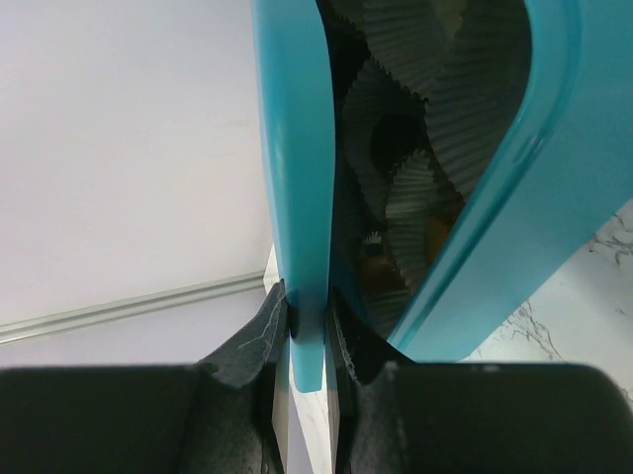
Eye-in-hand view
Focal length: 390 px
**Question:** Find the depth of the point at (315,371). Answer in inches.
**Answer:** 5.7 in

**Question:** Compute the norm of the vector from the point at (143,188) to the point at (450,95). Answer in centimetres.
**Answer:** 38.7 cm

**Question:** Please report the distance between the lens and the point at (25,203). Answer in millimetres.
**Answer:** 401 mm

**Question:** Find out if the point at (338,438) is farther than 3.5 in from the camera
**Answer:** No

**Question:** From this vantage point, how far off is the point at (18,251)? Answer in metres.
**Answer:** 0.481 m

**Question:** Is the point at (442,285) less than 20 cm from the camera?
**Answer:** Yes

